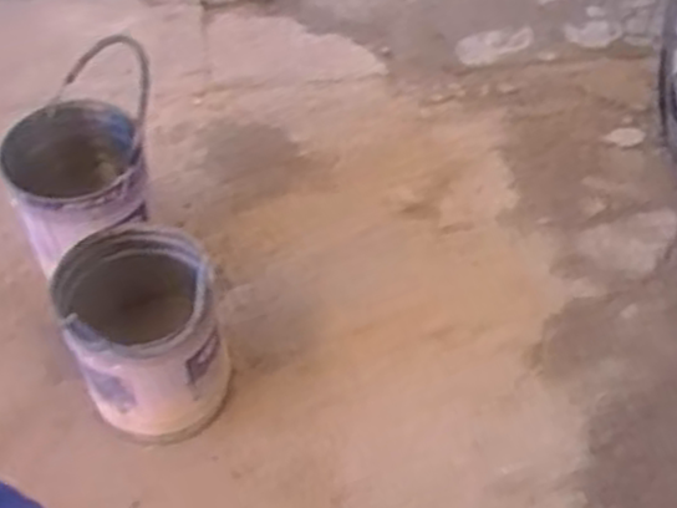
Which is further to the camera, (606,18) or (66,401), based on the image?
(606,18)

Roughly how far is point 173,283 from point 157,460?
0.347m

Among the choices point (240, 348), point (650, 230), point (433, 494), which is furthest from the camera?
point (650, 230)

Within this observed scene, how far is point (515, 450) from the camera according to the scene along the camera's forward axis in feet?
5.769

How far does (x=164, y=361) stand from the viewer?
1.584 metres

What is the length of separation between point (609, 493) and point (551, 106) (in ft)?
3.645

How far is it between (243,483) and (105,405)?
0.298 m

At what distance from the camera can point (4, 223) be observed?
84.52 inches

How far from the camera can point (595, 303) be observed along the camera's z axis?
6.516ft

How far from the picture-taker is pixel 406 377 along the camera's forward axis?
1.863 metres

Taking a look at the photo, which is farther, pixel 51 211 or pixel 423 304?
pixel 423 304

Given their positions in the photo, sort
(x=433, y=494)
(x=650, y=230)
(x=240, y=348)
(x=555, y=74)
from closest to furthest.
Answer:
(x=433, y=494), (x=240, y=348), (x=650, y=230), (x=555, y=74)

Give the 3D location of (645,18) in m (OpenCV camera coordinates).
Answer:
(0.941, -0.724, 2.747)

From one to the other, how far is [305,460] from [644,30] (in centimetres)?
172.0

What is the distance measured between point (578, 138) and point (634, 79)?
29.0 cm

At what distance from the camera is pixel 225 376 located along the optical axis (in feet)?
6.154

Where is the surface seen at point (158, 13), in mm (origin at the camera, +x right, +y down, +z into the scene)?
(-546, -732, 2785)

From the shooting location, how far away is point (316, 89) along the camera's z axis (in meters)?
2.511

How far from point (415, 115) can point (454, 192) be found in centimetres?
31.3

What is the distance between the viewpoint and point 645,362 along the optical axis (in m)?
1.870

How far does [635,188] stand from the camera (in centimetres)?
223.3

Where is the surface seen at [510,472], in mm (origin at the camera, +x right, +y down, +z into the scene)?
(332, 421, 1734)

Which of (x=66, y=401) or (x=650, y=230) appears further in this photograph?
(x=650, y=230)
